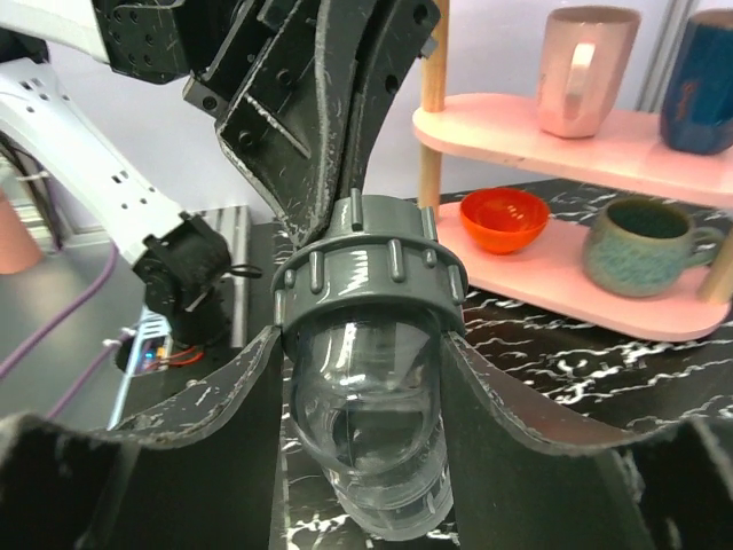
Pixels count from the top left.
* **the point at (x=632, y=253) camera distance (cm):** 47.2
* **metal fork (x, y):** no metal fork in this image
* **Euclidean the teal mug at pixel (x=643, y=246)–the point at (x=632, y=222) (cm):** 6.8
